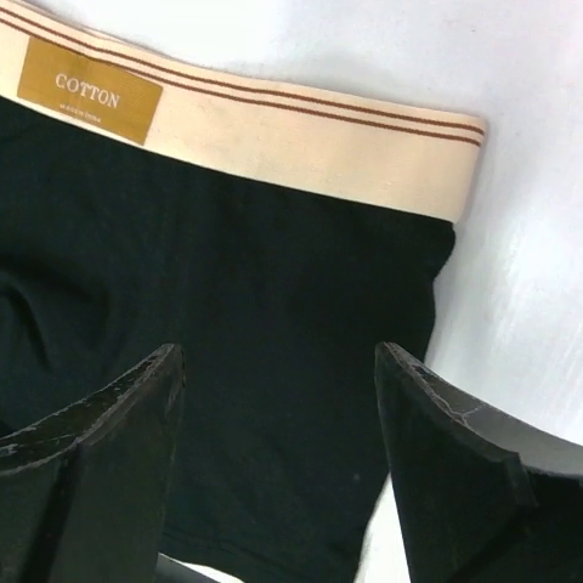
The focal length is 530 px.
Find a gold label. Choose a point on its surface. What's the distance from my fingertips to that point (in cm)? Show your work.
Where the fingertips would meet: at (277, 352), depth ~ 15.0 cm
Gold label: at (72, 84), depth ~ 20.2 cm
Forward = object depth - fingertip depth = 20.2 - 15.0 = 5.2 cm
Right of the fingertips ~ -8.0 cm
Down from the fingertips ~ -9.7 cm
Total distance = sqrt(forward**2 + right**2 + down**2) = sqrt(5.2**2 + (-8.0)**2 + (-9.7)**2) = 13.6 cm
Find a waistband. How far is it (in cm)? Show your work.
Pixel: (344, 146)
Edge pixels: (138, 146), (161, 56)
Apparent span = sqrt((161 - 138)**2 + (146 - 56)**2) = 93 px
Real span ~ 3.4 cm
Depth = focal length * real span / apparent span = 530 * 3.4 / 93 = 19.4 cm
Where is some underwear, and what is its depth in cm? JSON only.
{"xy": [4, 249], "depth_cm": 22.1}
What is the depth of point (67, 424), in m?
0.089
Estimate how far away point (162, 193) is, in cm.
20.1
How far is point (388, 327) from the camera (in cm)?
18.9
